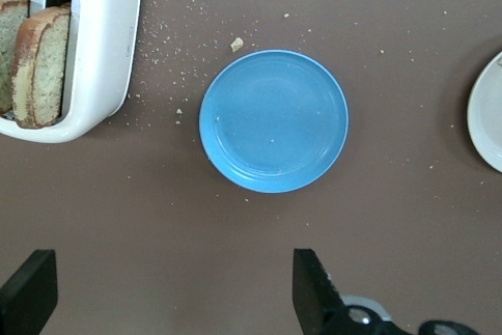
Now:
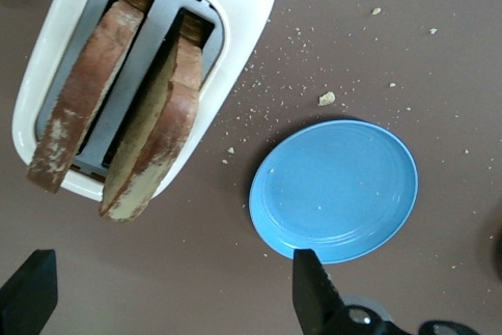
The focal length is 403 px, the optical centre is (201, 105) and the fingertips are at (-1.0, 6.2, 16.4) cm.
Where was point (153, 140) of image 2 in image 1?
[16, 51]
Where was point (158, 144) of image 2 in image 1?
[19, 52]
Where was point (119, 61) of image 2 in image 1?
out of view
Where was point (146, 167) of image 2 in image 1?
[17, 69]
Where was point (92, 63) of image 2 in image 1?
out of view
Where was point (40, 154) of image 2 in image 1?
out of view
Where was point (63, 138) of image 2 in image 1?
out of view
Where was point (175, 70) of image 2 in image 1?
[34, 15]
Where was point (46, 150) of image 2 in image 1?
out of view
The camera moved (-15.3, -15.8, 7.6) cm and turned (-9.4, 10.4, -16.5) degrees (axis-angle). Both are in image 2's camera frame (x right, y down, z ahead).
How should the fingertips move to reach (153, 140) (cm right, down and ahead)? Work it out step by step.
Same point in image 1: (16, 51)
Lens distortion: small
With the camera's turn undone = (16, 51) rotated by (9.4, -10.4, 16.5) degrees = (-55, -99)
Parallax in y = -99 − 140 = -239 px
Pixels from centre = -99 − 105 = -204 px
Depth = (focal length × move down − pixels from centre × move ahead) / parallax = (403 × (-15.8) − (-204) × 7.6) / (-239) = (-6367.4 − (-1550.4)) / (-239) = -4817 / (-239) = 20.2 cm
Right of the camera = (x − centre x) × depth / focal length = (153 − 201) × 20.2 / 403 = -2.4 cm
Down from the camera = (y − centre y) × depth / focal length = (140 − 105) × 20.2 / 403 = 1.8 cm
From the fingertips = (right, down, depth) − fingertips = (-2.4, 1.8, 20.2) − (-1.0, 6.2, 16.4) = (-1.4, -4.4, 3.8) cm
If I closed now, would that point be between the fingertips? no
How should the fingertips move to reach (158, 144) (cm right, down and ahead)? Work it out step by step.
Same point in image 1: (19, 52)
Lens distortion: small
With the camera's turn undone = (19, 52) rotated by (9.4, -10.4, 16.5) degrees = (-52, -96)
Parallax in y = -96 − 144 = -240 px
Pixels from centre = -96 − 105 = -201 px
Depth = (focal length × move down − pixels from centre × move ahead) / parallax = (403 × (-15.8) − (-201) × 7.6) / (-240) = (-6367.4 − (-1527.6)) / (-240) = -4839.8 / (-240) = 20.2 cm
Right of the camera = (x − centre x) × depth / focal length = (158 − 201) × 20.2 / 403 = -2.2 cm
Down from the camera = (y − centre y) × depth / focal length = (144 − 105) × 20.2 / 403 = 2.0 cm
From the fingertips = (right, down, depth) − fingertips = (-2.2, 2.0, 20.2) − (-1.0, 6.2, 16.4) = (-1.2, -4.2, 3.8) cm
If I closed now, would that point be between the fingertips? no
